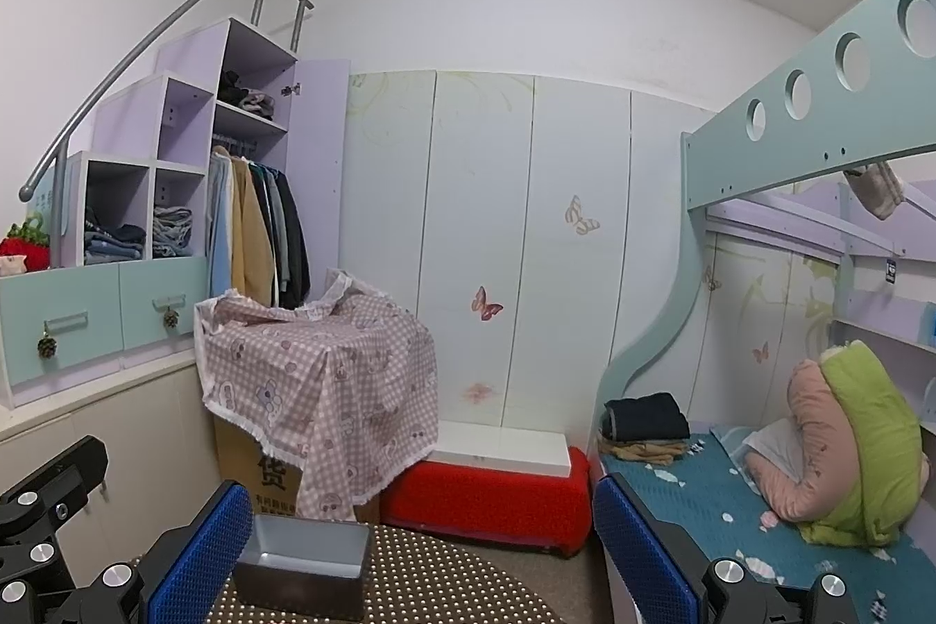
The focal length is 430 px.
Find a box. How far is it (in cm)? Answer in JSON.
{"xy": [304, 578], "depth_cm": 38.0}
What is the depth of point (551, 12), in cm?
130.8
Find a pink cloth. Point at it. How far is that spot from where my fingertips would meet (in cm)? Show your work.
Where the fingertips would meet: at (420, 483), depth ≈ 12.9 cm
Pink cloth: at (334, 381), depth ≈ 106.6 cm
Forward = object depth − fingertip depth = 106.6 − 12.9 = 93.7 cm
Right of the fingertips ≈ -20.7 cm
Down from the fingertips ≈ 0.4 cm
Total distance = √(forward² + right² + down²) = √(93.7² + (-20.7)² + 0.4²) = 96.0 cm
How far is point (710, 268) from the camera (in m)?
1.389
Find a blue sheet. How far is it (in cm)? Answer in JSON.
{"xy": [701, 493], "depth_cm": 111.5}
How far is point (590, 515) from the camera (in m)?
1.395
